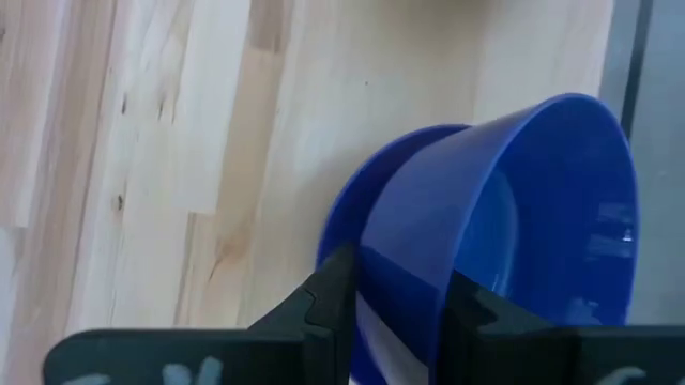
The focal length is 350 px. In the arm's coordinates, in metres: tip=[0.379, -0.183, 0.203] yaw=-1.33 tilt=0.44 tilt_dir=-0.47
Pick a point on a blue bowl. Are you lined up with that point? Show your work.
Blue bowl: at (505, 204)
Spot straight below the gripper: (328, 229)
Offset right in the image ≈ 0.072 m
Offset up in the image ≈ 0.012 m
Image right, in the arm's axes = (cos(yaw), sin(yaw)) = (cos(-1.33), sin(-1.33)) = (0.238, -0.971)
Image up, in the arm's axes = (-sin(yaw), cos(yaw)) = (0.971, 0.238)
Move = offset right * image right + offset up * image up = 0.072 * (0.238, -0.971) + 0.012 * (0.971, 0.238) = (0.029, -0.067) m
Goal = tip + move = (0.379, -0.183) + (0.029, -0.067) = (0.408, -0.250) m
Distance to move = sqrt(0.029^2 + (-0.067)^2) = 0.073 m
Lined up (within 0.02 m)? 0.073 >= 0.02, so no
